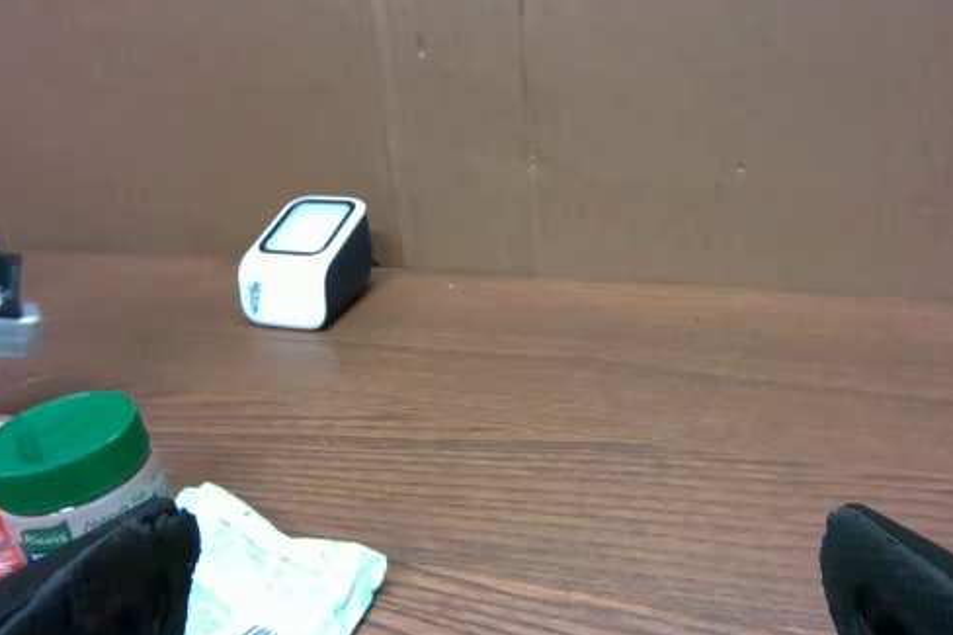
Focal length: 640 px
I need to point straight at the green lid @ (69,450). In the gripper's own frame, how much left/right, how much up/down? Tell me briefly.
Go 0.185 m left and 0.090 m down.
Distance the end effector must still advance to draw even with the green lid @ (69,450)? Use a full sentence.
The forward distance from the fingertips along the gripper's axis to the green lid @ (69,450) is 0.135 m.
